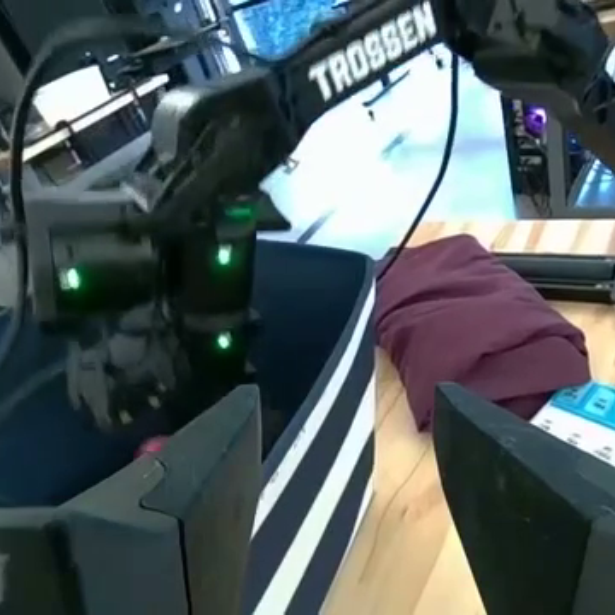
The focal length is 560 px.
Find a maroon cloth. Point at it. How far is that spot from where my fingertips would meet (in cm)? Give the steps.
Where the fingertips would meet: at (352, 410), depth ≈ 11.0 cm
Maroon cloth: at (474, 333), depth ≈ 55.4 cm
Forward = object depth - fingertip depth = 55.4 - 11.0 = 44.4 cm
Right of the fingertips ≈ 16.2 cm
Down from the fingertips ≈ 0.1 cm
Distance = √(forward² + right² + down²) = √(44.4² + 16.2² + 0.1²) = 47.3 cm
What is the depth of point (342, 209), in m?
3.091
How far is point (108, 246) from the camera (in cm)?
29.2
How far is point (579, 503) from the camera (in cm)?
6.1
